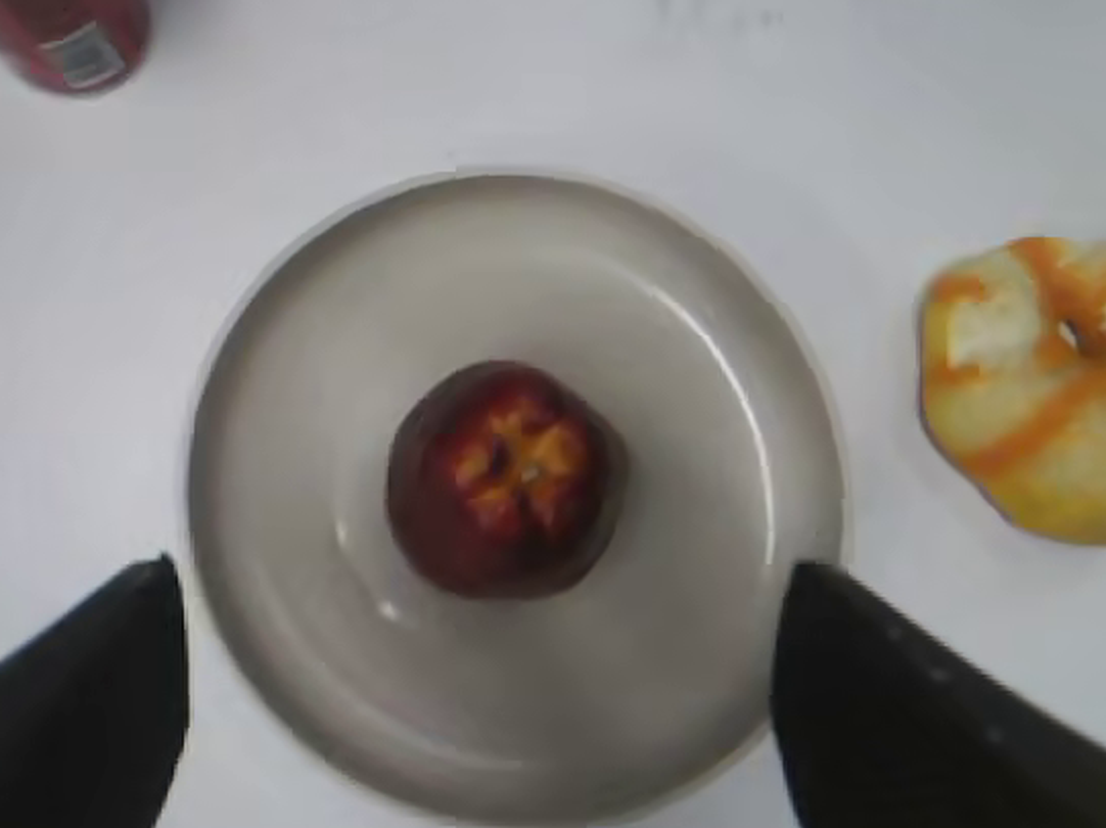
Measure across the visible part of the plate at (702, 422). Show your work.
True span ≈ 20.4 cm
Opposite edges: (381, 793), (633, 200)
Span in pixels = √((633 − 381)² + (793 − 200)²) = 644 px
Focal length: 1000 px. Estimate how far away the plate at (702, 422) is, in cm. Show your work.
Distance from the camera = focal length × true span ÷ span in pixels = 1000 × 20.4 ÷ 644 = 31.7 cm
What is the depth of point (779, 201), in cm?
37.2
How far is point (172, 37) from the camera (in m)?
0.377
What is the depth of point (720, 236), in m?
0.368
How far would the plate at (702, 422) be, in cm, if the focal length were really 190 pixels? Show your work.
Distance from the camera = focal length × true span ÷ span in pixels = 190 × 20.4 ÷ 644 = 6.0 cm
